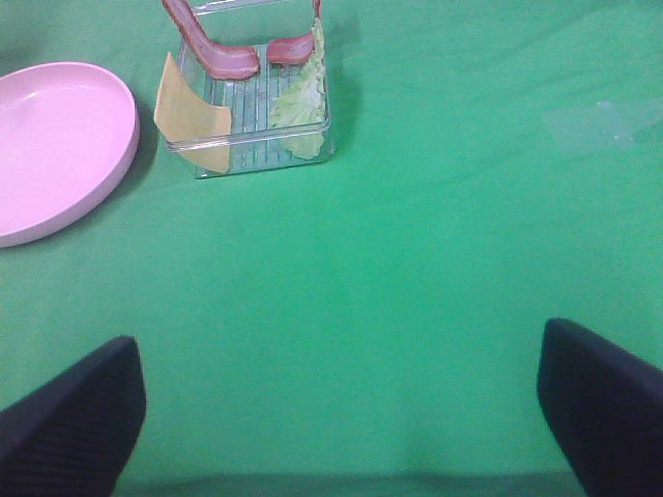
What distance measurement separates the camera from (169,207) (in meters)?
0.431

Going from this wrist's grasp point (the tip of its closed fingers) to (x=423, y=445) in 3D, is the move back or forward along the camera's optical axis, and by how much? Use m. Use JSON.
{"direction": "forward", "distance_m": 0.185}

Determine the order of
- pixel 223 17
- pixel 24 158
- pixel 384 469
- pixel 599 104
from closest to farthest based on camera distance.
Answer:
pixel 384 469, pixel 599 104, pixel 24 158, pixel 223 17

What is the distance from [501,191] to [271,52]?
0.883 ft

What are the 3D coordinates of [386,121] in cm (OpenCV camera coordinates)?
(4.9, -9.5, 45.3)

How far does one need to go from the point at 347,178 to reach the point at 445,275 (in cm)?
11.7

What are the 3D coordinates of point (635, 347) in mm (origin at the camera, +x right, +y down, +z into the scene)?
(186, 72, 320)

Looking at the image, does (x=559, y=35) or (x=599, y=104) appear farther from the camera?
(x=559, y=35)

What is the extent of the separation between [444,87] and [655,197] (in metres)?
0.191

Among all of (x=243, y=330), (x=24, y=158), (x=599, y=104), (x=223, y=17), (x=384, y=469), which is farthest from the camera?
(x=223, y=17)

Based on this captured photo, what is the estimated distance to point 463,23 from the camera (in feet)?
1.686

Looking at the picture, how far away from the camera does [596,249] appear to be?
0.360 meters

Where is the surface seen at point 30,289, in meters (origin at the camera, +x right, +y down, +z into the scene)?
(-0.232, 0.046, 0.403)

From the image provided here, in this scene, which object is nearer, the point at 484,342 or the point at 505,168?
the point at 484,342

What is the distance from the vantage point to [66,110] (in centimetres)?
50.9

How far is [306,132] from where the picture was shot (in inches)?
15.89

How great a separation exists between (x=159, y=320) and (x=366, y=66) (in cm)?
29.9

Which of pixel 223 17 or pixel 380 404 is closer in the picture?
pixel 380 404

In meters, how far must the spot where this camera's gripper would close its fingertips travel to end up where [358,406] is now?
0.217

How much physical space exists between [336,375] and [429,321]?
0.234 ft

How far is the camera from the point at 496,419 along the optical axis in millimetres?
307

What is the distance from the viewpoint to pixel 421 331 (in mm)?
343

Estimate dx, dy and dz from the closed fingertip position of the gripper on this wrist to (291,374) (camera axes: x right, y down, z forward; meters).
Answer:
(-0.026, 0.063, 0.218)

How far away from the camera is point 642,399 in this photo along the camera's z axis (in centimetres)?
8.4

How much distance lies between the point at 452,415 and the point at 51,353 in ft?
0.911

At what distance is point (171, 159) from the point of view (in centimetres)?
46.1

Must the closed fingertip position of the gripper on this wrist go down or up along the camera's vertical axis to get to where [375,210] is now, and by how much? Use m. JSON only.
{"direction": "up", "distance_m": 0.046}
